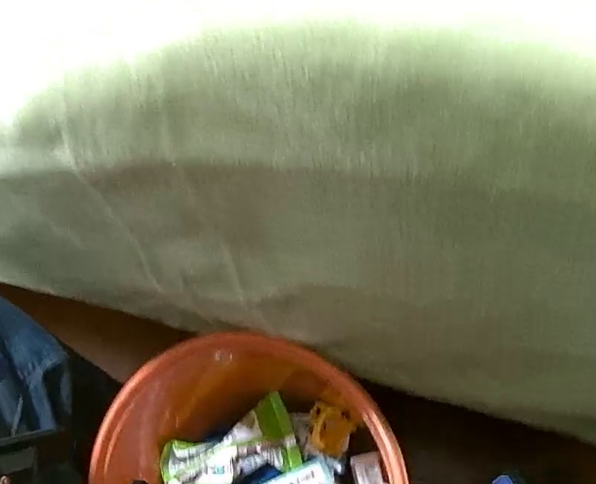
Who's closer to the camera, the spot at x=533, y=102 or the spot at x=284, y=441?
spot at x=533, y=102
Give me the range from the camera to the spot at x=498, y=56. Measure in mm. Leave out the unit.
93
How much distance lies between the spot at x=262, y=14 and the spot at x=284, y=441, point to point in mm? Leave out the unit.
336
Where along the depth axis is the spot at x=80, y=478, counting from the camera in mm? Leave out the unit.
298
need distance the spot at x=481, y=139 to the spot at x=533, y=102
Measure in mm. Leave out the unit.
17
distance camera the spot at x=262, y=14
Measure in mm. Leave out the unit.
119
